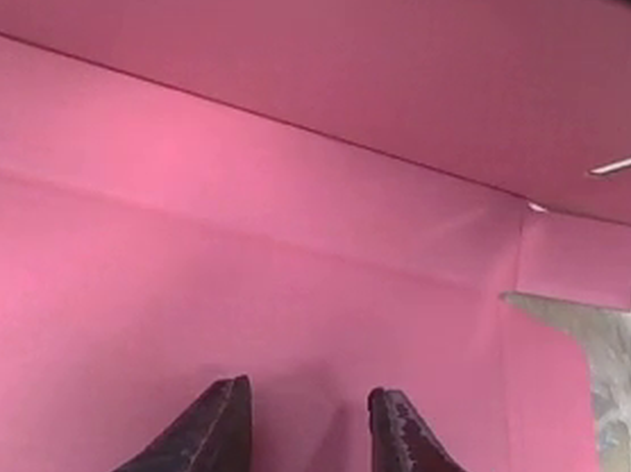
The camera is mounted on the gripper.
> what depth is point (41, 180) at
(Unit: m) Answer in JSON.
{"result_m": 0.146}
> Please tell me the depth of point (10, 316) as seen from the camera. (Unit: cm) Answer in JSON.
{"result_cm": 13.7}
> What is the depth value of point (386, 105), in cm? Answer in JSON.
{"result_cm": 15.0}
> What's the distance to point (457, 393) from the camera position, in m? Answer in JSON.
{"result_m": 0.175}
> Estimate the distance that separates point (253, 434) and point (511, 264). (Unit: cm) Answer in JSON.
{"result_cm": 6.7}
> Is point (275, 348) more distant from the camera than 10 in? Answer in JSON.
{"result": false}
